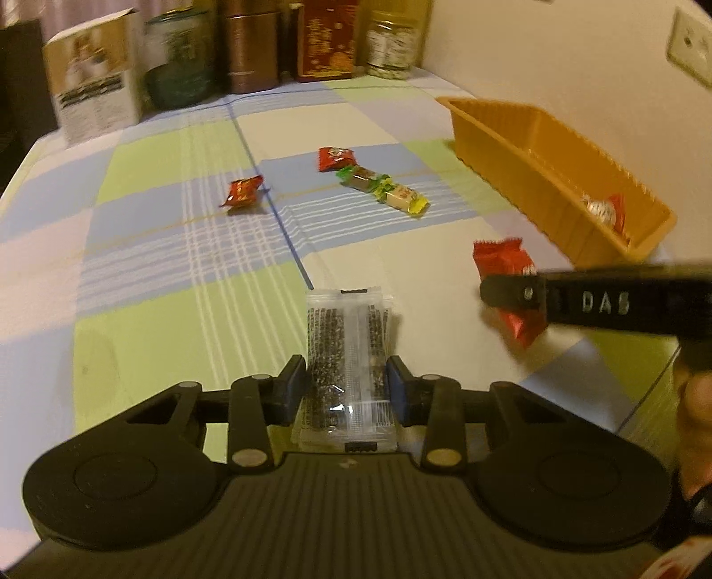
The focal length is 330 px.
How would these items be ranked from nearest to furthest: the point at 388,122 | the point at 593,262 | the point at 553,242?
the point at 593,262, the point at 553,242, the point at 388,122

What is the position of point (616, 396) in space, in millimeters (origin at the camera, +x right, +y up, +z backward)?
(199, -84, -174)

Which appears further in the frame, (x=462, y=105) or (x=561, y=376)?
(x=462, y=105)

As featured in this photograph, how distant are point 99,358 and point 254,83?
18.49 inches

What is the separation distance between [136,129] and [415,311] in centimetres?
45.5

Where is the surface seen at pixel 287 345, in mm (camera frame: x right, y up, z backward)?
(-35, -37, -192)

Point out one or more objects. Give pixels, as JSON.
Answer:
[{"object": "clear sesame-bar packet", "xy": [348, 356]}]

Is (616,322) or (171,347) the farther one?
(171,347)

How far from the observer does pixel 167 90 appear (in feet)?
1.29

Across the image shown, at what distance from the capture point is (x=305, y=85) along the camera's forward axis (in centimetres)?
49.6

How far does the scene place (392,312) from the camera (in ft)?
0.69

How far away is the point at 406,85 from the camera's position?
537 millimetres

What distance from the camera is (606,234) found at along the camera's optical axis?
190mm

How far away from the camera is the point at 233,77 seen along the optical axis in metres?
0.44

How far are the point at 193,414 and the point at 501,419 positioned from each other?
8.1cm

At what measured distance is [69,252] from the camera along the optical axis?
0.22 meters

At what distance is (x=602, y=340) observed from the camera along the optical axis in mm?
205

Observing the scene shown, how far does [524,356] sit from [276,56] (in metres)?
0.55
